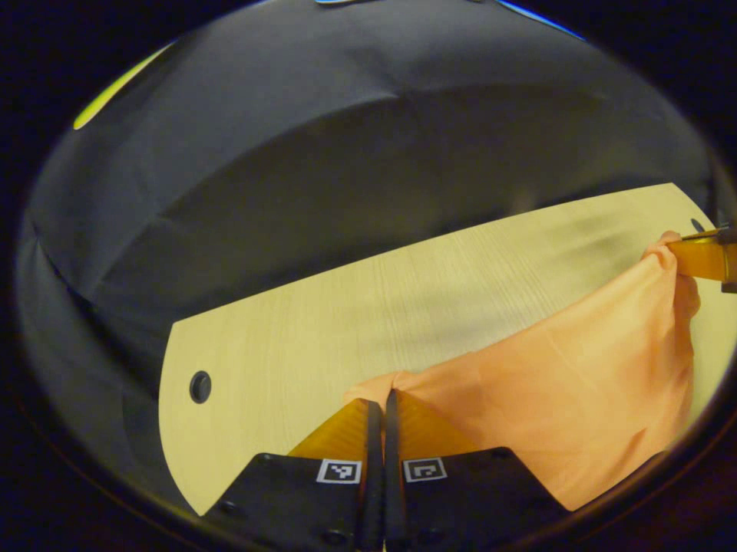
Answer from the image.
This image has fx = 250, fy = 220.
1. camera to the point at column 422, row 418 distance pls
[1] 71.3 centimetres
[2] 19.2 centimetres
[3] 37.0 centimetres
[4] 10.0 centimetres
4
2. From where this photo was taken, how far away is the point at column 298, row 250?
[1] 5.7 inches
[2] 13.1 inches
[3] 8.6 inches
2
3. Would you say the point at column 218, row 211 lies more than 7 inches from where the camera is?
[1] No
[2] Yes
2
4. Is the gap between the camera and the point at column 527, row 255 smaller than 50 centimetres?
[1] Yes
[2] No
1
